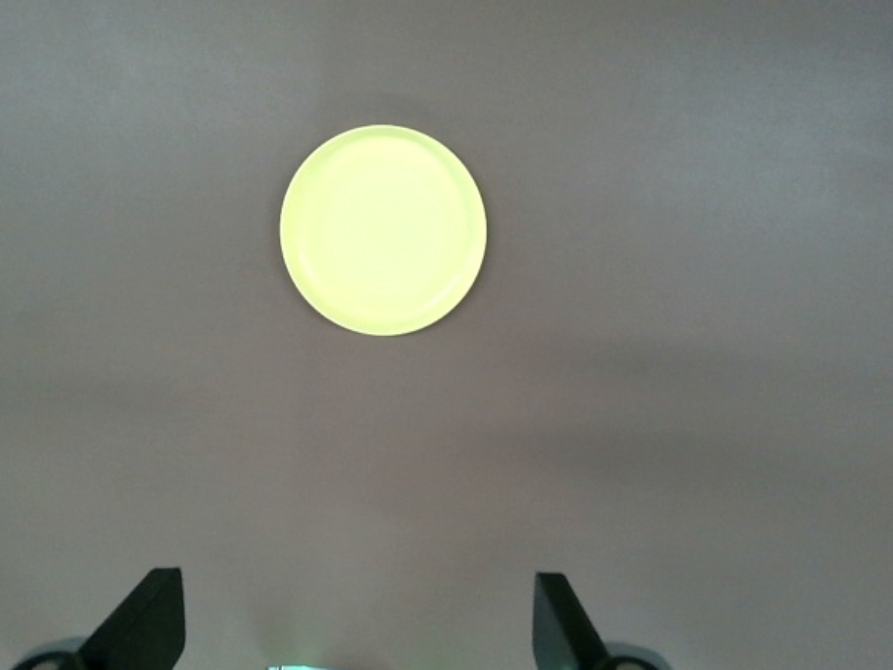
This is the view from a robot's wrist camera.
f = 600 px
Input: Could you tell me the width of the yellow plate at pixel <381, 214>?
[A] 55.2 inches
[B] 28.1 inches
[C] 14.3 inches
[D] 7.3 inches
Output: [D] 7.3 inches
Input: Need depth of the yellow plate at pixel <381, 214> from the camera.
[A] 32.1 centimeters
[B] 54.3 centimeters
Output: [B] 54.3 centimeters
